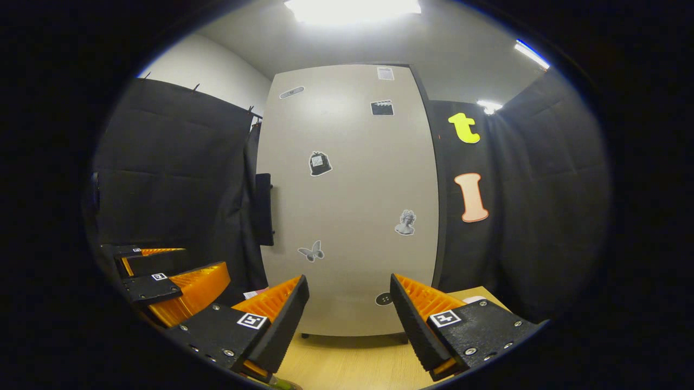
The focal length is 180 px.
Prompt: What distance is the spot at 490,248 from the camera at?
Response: approx. 67.2cm

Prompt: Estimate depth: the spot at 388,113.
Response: approx. 31.6cm

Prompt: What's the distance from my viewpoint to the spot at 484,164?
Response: approx. 71.5cm

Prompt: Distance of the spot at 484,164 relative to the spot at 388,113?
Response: approx. 77.7cm

